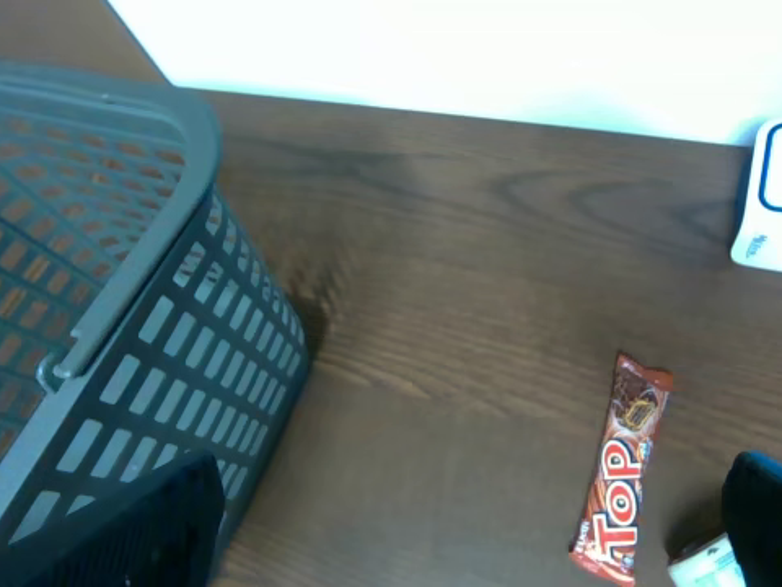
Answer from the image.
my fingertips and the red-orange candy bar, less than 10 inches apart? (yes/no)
No.
